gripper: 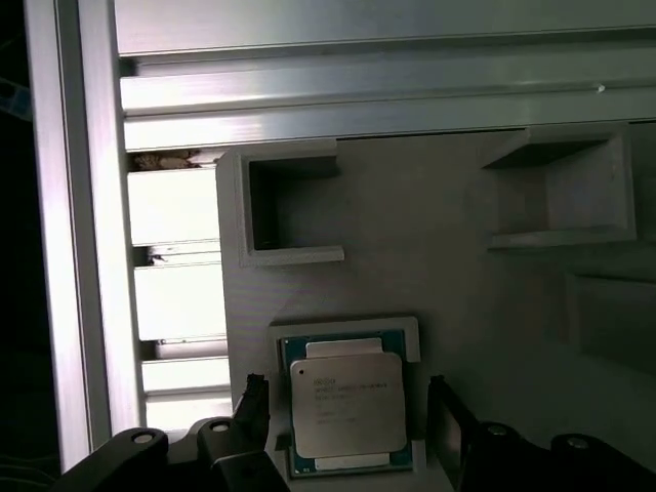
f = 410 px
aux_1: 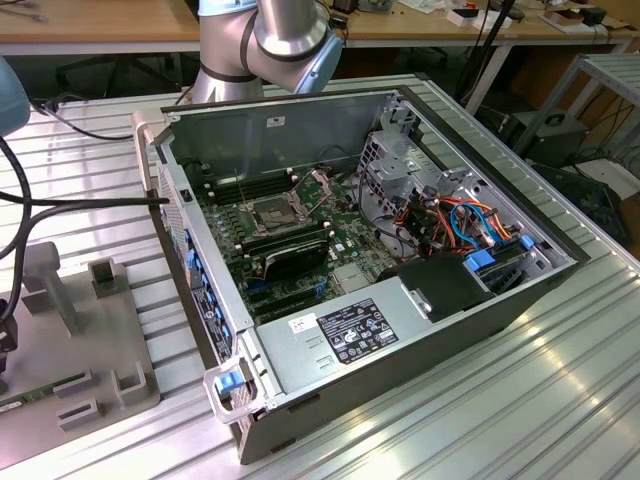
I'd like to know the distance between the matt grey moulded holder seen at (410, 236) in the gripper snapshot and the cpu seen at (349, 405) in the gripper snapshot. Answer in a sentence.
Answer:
The distance is about 7.0 cm.
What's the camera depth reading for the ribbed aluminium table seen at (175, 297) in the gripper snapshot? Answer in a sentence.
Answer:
The ribbed aluminium table seen at (175, 297) in the gripper snapshot sits about 17.1 cm away.
